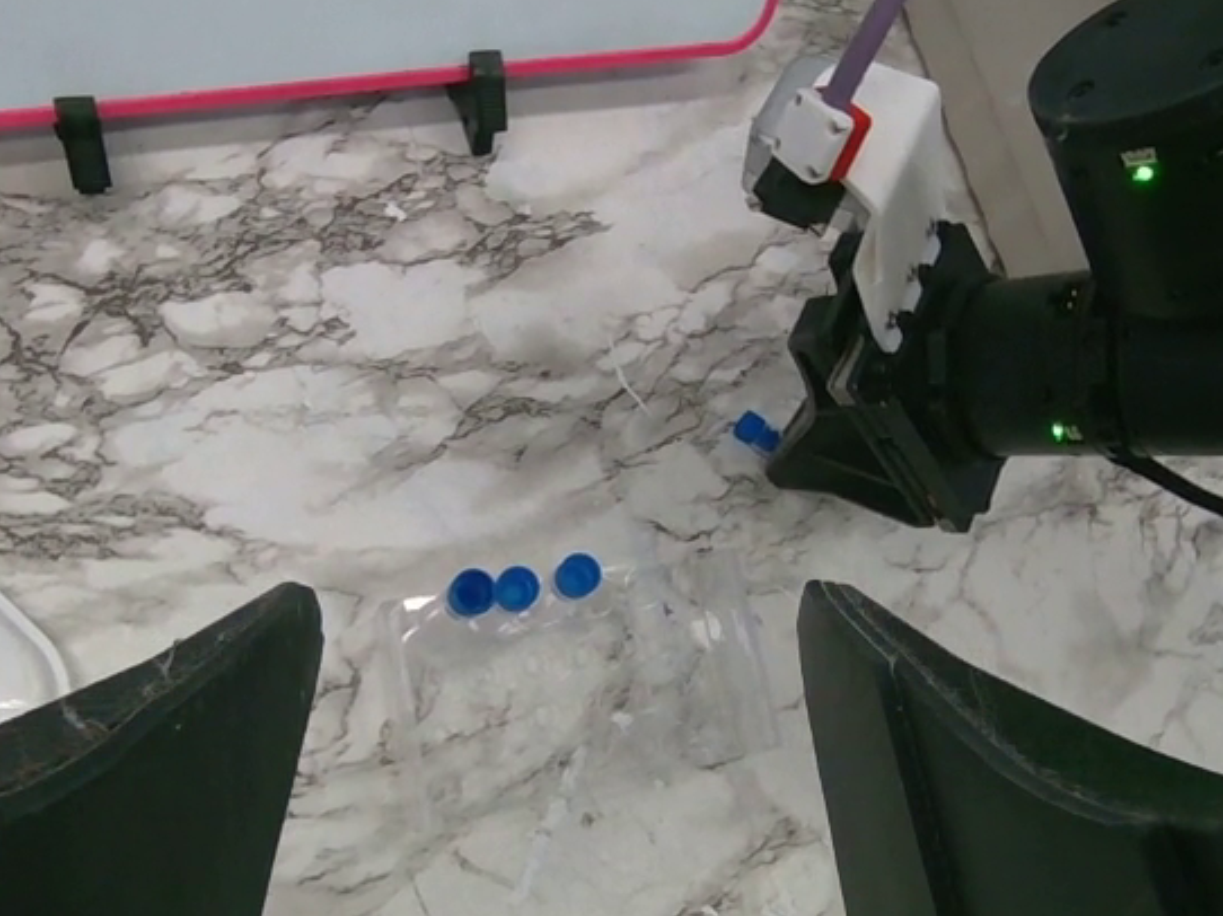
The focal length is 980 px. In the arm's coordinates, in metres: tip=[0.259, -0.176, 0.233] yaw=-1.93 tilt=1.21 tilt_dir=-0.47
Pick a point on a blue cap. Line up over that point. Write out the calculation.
Blue cap: pixel (578, 571)
Where the gripper would land: (397, 722)
Error right in the picture: about 0.041 m
Error up in the picture: about 0.038 m
Picture right, in the arm's axes = (cos(yaw), sin(yaw)) = (cos(-1.93), sin(-1.93)) = (-0.352, -0.936)
Picture up, in the arm's axes = (-sin(yaw), cos(yaw)) = (0.936, -0.352)
Move = error right * picture right + error up * picture up = 0.041 * (-0.352, -0.936) + 0.038 * (0.936, -0.352) = (0.021, -0.052) m
Target = tip + move = (0.259, -0.176) + (0.021, -0.052) = (0.280, -0.228) m
Length of the move = sqrt(0.021^2 + (-0.052)^2) = 0.056 m
Lined up to begin with (within 0.02 m)? 0.056 >= 0.02, so no
